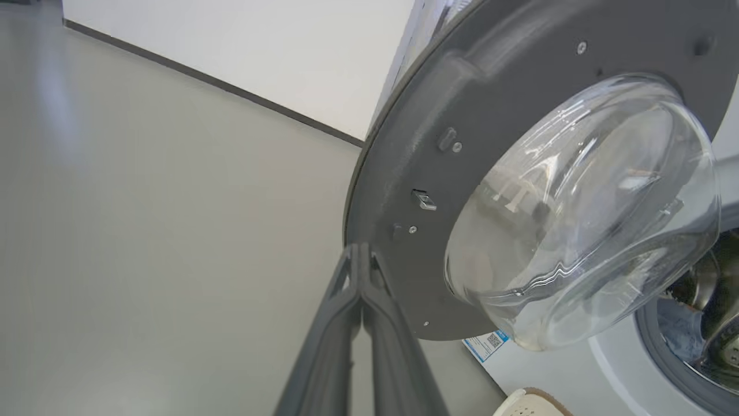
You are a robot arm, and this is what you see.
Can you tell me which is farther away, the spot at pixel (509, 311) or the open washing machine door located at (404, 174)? spot at pixel (509, 311)
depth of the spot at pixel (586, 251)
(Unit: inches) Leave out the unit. 8.5
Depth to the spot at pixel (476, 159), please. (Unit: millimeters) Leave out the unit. 187
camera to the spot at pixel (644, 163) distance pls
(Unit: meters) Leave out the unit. 0.200
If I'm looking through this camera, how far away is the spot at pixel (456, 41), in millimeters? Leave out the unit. 169
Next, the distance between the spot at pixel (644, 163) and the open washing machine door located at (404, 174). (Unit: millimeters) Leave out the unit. 184
